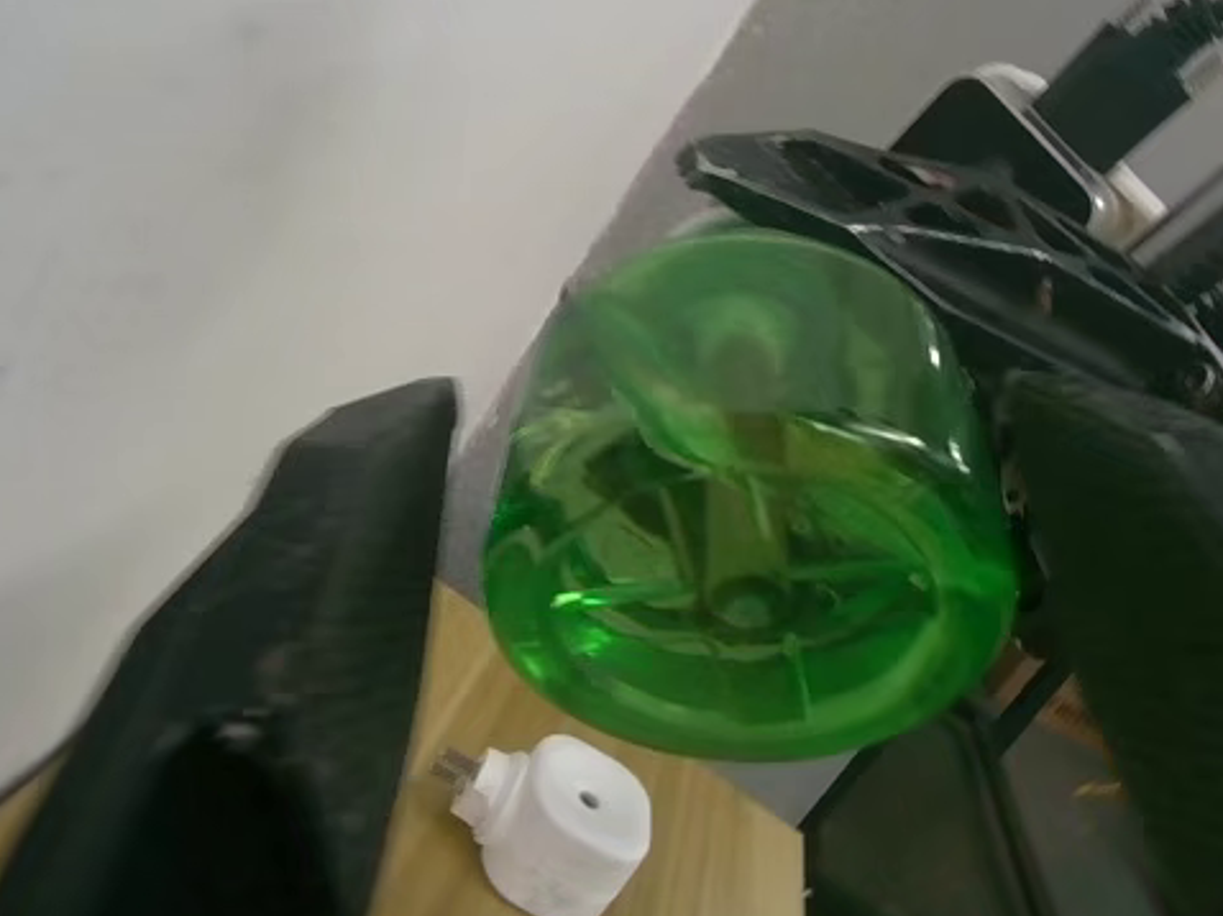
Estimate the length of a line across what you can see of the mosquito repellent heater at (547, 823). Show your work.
Actual size ≈ 6.6 cm
Endpoints: (481, 858), (633, 780)
Size in the image = √((633 − 481)² + (858 − 780)²) = 171 px
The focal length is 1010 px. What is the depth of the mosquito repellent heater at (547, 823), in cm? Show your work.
Distance = focal length × actual size ÷ size in the image = 1010 × 6.6 ÷ 171 = 39.0 cm
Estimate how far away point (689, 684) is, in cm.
9.3
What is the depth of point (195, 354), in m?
0.25
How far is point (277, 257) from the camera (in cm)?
26.5
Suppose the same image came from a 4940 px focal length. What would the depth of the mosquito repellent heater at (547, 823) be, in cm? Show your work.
Distance = focal length × actual size ÷ size in the image = 4940 × 6.6 ÷ 171 = 190.7 cm
